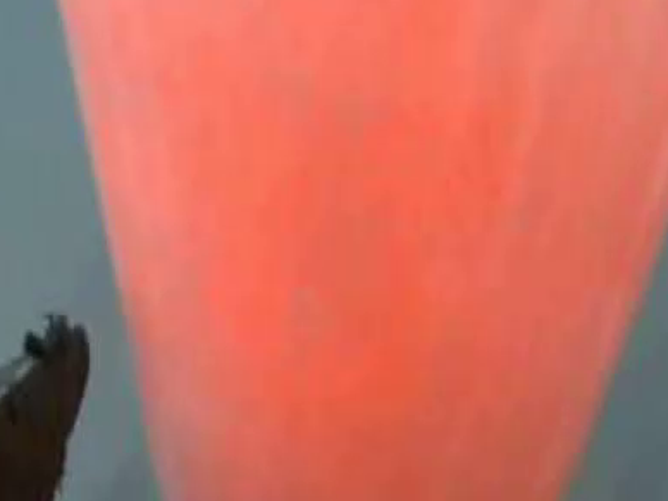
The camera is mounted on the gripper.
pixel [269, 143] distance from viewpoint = 65 mm
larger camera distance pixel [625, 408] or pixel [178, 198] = pixel [625, 408]
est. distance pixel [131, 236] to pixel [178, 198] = 12 mm
